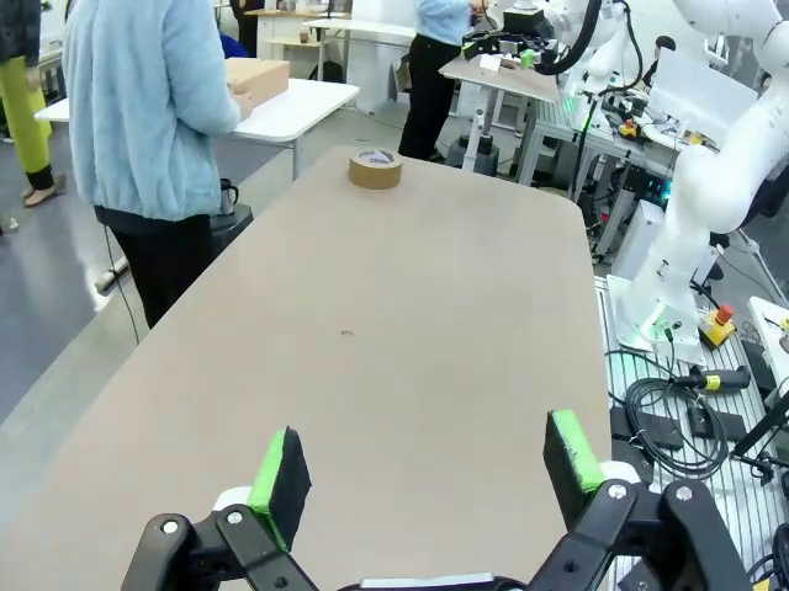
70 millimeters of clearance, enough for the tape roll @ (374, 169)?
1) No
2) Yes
1

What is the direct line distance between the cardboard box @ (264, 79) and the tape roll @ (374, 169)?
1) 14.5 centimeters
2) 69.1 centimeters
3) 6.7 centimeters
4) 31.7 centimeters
2

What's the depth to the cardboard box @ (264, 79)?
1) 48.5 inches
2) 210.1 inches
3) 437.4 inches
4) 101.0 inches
1

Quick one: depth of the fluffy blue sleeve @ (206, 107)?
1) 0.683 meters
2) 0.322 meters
1

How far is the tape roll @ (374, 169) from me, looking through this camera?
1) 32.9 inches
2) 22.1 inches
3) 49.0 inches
1

